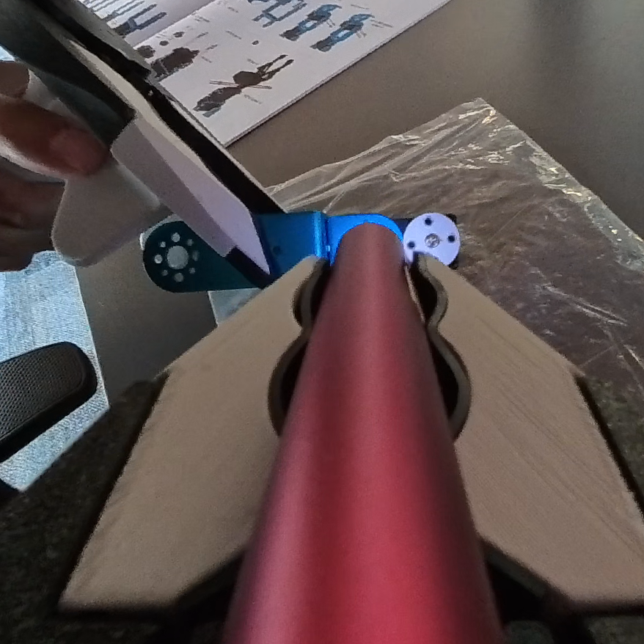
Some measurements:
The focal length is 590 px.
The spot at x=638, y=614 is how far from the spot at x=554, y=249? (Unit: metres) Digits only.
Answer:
0.201
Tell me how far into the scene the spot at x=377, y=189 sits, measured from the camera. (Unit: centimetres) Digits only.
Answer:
30.0
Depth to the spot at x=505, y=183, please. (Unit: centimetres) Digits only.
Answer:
27.4
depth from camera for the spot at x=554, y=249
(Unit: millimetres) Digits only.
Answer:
239
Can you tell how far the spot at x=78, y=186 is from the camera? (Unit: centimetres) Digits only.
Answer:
21.6
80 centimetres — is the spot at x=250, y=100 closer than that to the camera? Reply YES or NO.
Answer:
YES
